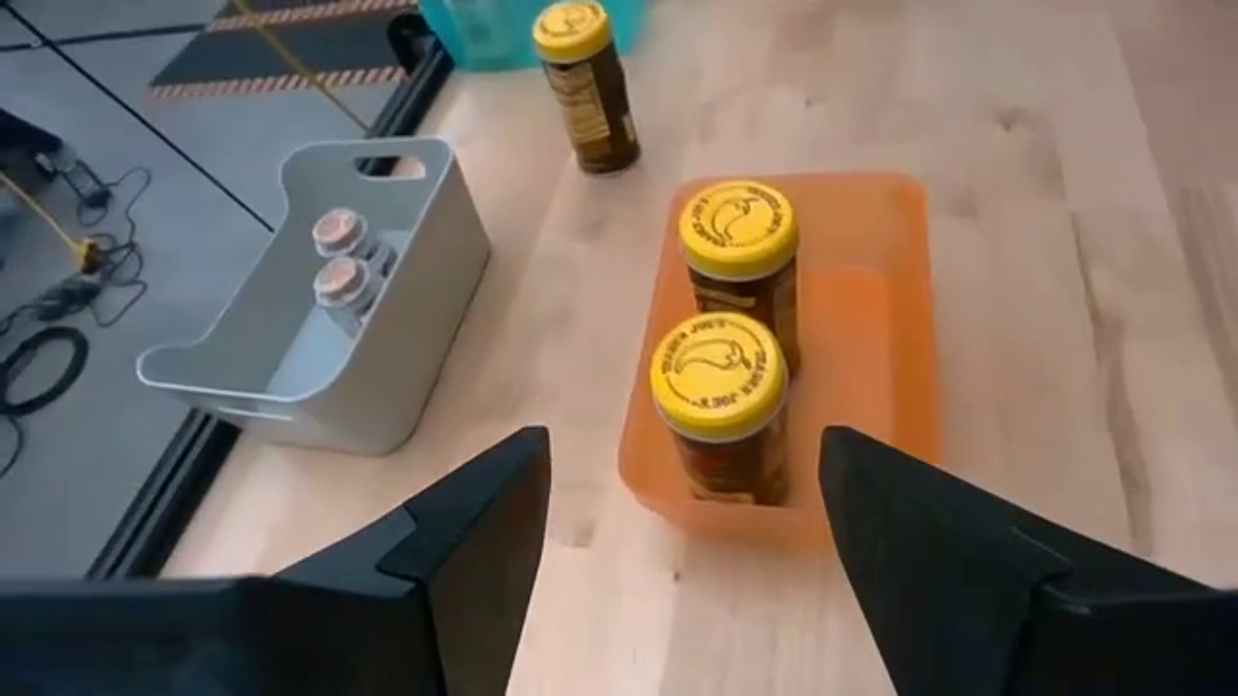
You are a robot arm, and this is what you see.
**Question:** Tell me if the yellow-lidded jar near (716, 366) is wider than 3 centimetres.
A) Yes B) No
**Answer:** A

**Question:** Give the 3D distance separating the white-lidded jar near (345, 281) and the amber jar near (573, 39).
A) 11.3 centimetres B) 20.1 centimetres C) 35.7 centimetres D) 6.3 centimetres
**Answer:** B

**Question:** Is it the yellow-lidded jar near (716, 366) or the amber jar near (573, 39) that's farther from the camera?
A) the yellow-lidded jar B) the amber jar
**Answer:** B

